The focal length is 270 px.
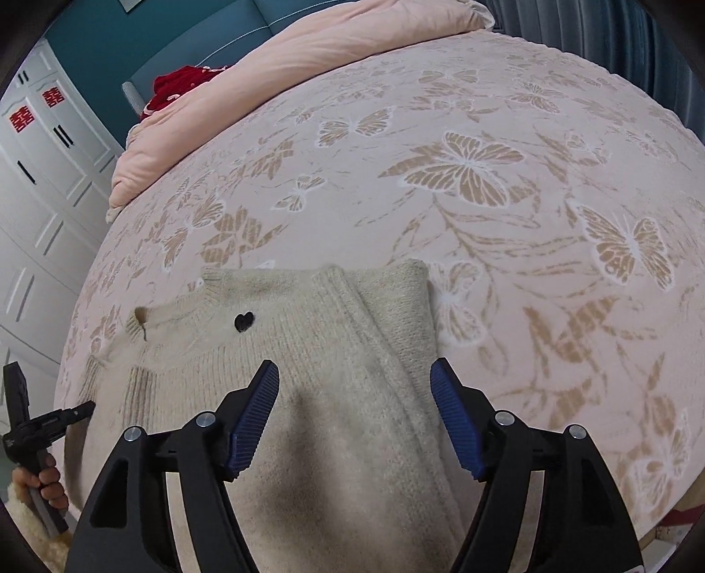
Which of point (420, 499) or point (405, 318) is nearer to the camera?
point (420, 499)

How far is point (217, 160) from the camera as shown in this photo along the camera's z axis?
0.496 meters

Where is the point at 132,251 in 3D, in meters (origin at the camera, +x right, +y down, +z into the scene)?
(-0.483, -0.099, 0.444)

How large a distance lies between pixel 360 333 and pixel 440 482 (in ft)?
0.288

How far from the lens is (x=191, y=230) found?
1.151 ft

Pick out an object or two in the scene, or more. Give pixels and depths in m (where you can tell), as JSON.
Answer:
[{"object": "red cloth", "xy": [176, 86]}, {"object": "little black heart", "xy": [243, 322], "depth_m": 0.197}, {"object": "pink duvet", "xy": [309, 57]}, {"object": "bed cover", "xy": [485, 176], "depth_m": 0.212}]

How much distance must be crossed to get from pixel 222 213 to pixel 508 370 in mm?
371

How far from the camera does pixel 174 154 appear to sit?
0.665m

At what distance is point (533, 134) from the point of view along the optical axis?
0.226m

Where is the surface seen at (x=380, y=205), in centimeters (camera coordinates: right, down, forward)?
(2.3, -8.1, 23.3)

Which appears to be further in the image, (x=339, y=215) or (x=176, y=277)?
(x=176, y=277)

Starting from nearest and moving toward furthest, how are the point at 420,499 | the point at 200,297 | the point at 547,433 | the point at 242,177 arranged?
the point at 547,433 < the point at 420,499 < the point at 200,297 < the point at 242,177

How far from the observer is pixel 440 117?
0.293 meters

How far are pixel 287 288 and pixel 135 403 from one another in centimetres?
17.3

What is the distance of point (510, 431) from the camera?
66 mm

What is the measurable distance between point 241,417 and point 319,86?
2.557 ft

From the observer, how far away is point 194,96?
0.652 m

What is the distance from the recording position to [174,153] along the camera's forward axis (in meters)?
0.662
